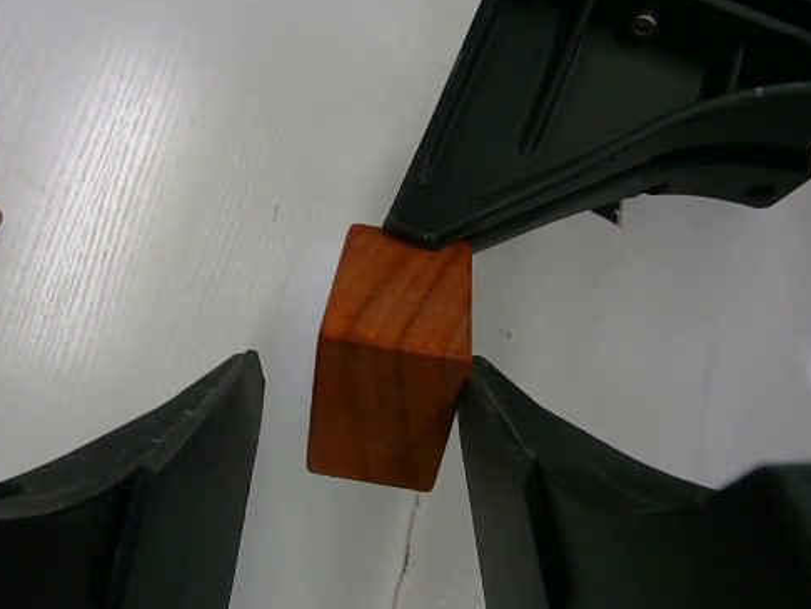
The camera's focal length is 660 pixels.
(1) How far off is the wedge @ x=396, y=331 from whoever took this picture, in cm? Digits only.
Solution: 13.1
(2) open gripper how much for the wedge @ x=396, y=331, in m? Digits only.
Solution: 0.031
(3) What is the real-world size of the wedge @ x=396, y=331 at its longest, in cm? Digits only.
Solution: 5.4
